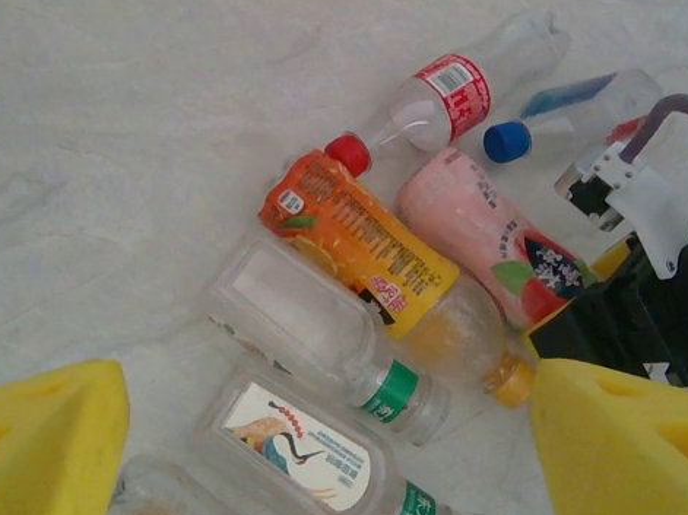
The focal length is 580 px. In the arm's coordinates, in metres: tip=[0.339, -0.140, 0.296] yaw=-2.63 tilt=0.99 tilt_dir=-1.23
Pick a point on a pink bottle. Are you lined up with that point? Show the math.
Pink bottle: pixel (487, 231)
Going straight down, the gripper lands at: (211, 464)
Gap right in the picture ≈ 0.161 m
Gap up in the picture ≈ 0.134 m
Picture right, in the arm's axes = (cos(yaw), sin(yaw)) = (cos(-2.63), sin(-2.63)) = (-0.872, -0.490)
Picture up, in the arm's axes = (-sin(yaw), cos(yaw)) = (0.490, -0.872)
Move = gap right · picture right + gap up · picture up = 0.161 · (-0.872, -0.490) + 0.134 · (0.490, -0.872) = (-0.075, -0.196) m
New position = tip + move = (0.339, -0.140) + (-0.075, -0.196) = (0.264, -0.336) m
Distance to move = √((-0.075)² + (-0.196)²) = 0.210 m
Lined up (within 0.02 m)? 0.210 ≥ 0.02, so no
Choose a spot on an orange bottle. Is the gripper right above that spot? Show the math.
Orange bottle: pixel (362, 245)
Going straight down, the gripper lands at: (211, 464)
Gap right in the picture ≈ 0.079 m
Gap up in the picture ≈ 0.118 m
Picture right, in the arm's axes = (cos(yaw), sin(yaw)) = (cos(-2.63), sin(-2.63)) = (-0.872, -0.490)
Picture up, in the arm's axes = (-sin(yaw), cos(yaw)) = (0.490, -0.872)
Move = gap right · picture right + gap up · picture up = 0.079 · (-0.872, -0.490) + 0.118 · (0.490, -0.872) = (-0.011, -0.142) m
New position = tip + move = (0.339, -0.140) + (-0.011, -0.142) = (0.328, -0.282) m
Distance to move = √((-0.011)² + (-0.142)²) = 0.142 m
Lined up (within 0.02 m)? 0.142 ≥ 0.02, so no
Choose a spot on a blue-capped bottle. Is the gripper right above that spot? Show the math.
Blue-capped bottle: pixel (567, 114)
Going straight down, the gripper lands at: (211, 464)
Gap right in the picture ≈ 0.256 m
Gap up in the picture ≈ 0.250 m
Picture right, in the arm's axes = (cos(yaw), sin(yaw)) = (cos(-2.63), sin(-2.63)) = (-0.872, -0.490)
Picture up, in the arm's axes = (-sin(yaw), cos(yaw)) = (0.490, -0.872)
Move = gap right · picture right + gap up · picture up = 0.256 · (-0.872, -0.490) + 0.250 · (0.490, -0.872) = (-0.101, -0.343) m
New position = tip + move = (0.339, -0.140) + (-0.101, -0.343) = (0.238, -0.483) m
Distance to move = √((-0.101)² + (-0.343)²) = 0.358 m
Lined up (within 0.02 m)? 0.358 ≥ 0.02, so no
